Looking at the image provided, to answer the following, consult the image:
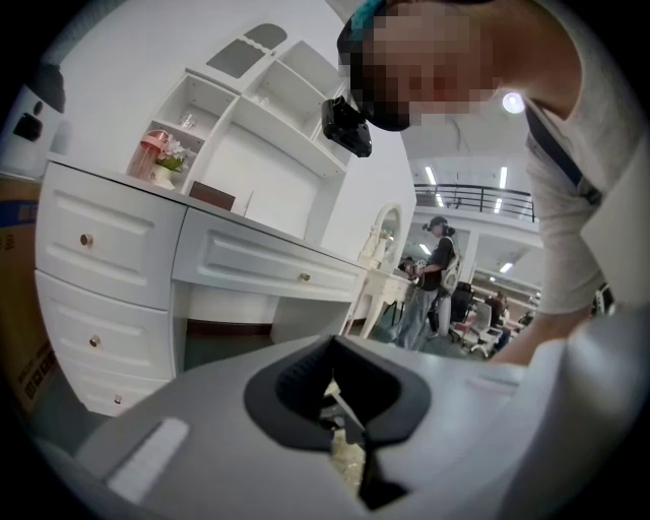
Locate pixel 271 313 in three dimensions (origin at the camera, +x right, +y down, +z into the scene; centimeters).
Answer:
(-43.2, 40.1, 106.8)

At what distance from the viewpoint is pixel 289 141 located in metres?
0.703

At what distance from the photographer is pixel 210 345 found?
70.8 centimetres

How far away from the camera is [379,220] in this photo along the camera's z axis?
5.164 ft

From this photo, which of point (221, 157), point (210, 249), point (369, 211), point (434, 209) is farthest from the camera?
point (434, 209)

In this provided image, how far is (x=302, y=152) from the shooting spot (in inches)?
30.99

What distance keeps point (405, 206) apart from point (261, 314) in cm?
217.2

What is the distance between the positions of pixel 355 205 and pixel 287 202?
2.075ft

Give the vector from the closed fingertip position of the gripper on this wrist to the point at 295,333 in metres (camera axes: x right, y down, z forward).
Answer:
(-0.216, 0.396, 0.752)

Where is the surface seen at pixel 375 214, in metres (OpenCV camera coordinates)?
(0.484, -0.476, 1.528)

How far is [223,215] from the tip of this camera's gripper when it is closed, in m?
0.301

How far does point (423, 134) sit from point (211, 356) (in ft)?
21.668

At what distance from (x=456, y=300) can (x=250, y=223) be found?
3955 millimetres

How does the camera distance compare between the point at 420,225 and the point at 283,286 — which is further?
the point at 420,225

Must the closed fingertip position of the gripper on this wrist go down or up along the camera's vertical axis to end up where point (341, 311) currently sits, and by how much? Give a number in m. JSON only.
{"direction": "down", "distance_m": 0.178}

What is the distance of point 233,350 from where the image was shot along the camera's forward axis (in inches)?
30.17

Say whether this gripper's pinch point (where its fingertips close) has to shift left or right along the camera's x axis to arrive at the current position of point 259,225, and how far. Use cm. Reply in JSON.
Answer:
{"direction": "left", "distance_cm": 16.2}

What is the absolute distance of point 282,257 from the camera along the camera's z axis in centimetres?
37.4

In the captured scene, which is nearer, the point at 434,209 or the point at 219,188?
the point at 219,188

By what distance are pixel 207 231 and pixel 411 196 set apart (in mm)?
2497

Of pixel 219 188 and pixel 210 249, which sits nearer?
pixel 210 249

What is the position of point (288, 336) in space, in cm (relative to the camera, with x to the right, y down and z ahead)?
(-25.9, 49.4, 90.1)

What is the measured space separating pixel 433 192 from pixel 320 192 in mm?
4493

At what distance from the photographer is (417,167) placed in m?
4.719

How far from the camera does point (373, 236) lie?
157.0 centimetres

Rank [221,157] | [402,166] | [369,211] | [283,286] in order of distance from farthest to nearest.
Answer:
1. [402,166]
2. [369,211]
3. [221,157]
4. [283,286]

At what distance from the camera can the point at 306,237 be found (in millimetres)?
1021
